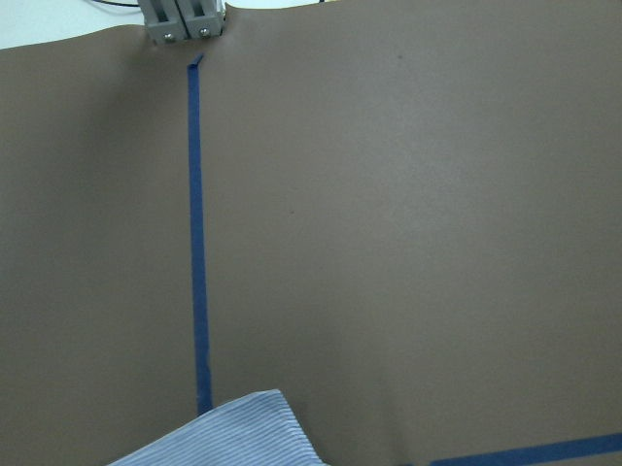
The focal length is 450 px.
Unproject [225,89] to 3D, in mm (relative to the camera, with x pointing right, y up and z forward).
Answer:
(-76, 125, 396)

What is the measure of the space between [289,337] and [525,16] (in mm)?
357

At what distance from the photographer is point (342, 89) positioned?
0.389 meters

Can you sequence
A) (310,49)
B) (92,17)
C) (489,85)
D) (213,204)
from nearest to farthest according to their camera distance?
(213,204), (489,85), (310,49), (92,17)

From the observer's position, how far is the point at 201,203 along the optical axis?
354mm

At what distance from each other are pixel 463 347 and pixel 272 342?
0.422 feet

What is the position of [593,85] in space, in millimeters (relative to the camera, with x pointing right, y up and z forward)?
(237, 123, 377)

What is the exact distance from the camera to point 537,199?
0.340 m

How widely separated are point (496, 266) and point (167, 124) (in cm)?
28.8

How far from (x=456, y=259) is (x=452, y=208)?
0.135 ft

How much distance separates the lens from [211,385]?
30.1cm

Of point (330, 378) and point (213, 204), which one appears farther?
point (213, 204)

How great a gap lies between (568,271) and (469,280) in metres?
0.069

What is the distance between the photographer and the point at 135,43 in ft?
1.376

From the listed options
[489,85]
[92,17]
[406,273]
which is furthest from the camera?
[92,17]

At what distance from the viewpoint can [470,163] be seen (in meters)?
0.355

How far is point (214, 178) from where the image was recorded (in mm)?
362

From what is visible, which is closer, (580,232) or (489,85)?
(580,232)

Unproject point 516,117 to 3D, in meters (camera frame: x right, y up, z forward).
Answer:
(0.168, 0.093, 0.369)

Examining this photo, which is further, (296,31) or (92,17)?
(92,17)

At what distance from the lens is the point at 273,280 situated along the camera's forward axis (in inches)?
12.87

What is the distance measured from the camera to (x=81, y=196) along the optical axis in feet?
1.189

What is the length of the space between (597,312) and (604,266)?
0.035 meters
